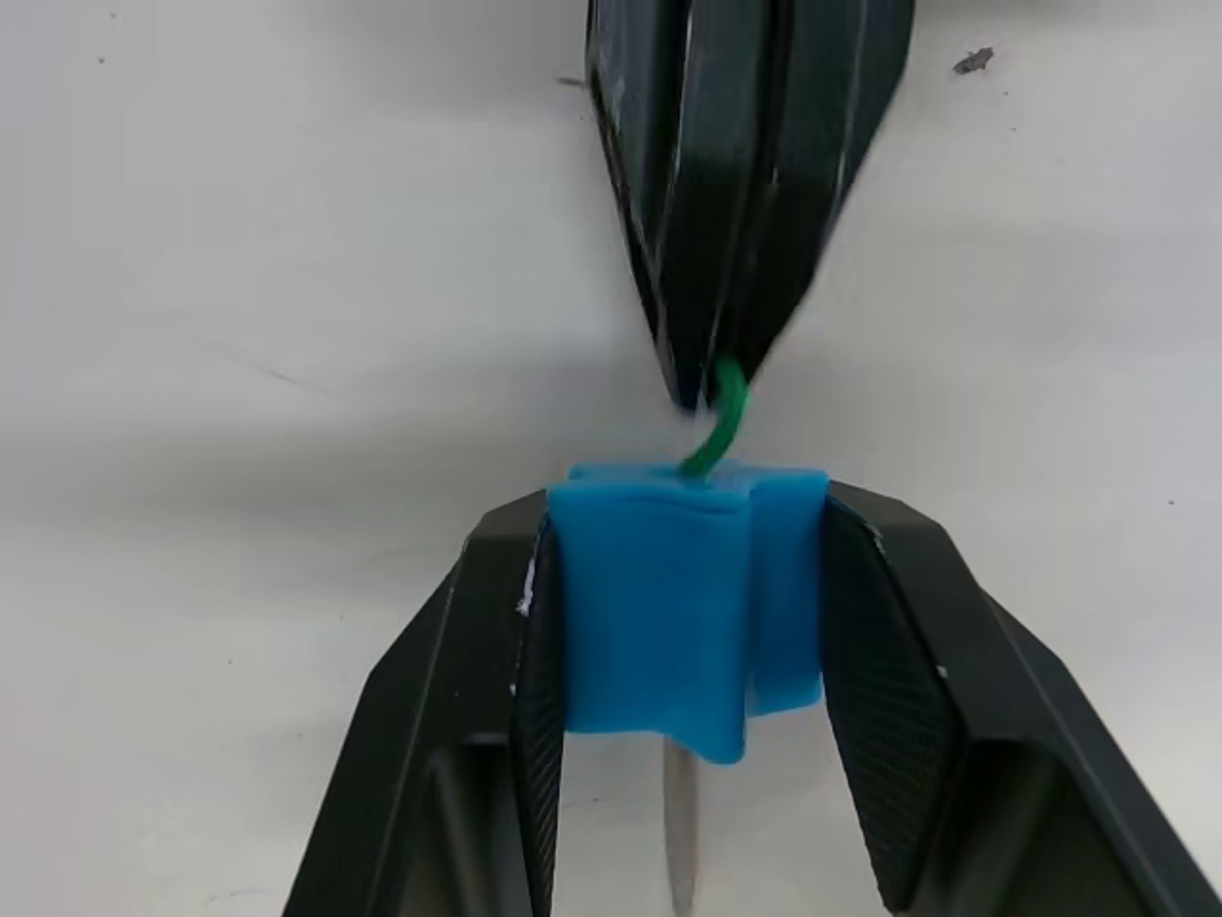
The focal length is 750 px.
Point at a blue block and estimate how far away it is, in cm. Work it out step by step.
Position in the image: (690, 577)
Opposite edges: (677, 740), (689, 480)
Apparent span = √((689 − 677)² + (740 − 480)²) = 260 px
True span ≈ 3.0 cm
Depth = focal length × true span ÷ apparent span = 750 × 3.0 ÷ 260 = 8.7 cm
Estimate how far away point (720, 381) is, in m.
0.090
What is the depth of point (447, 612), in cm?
6.7
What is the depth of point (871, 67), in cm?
7.1
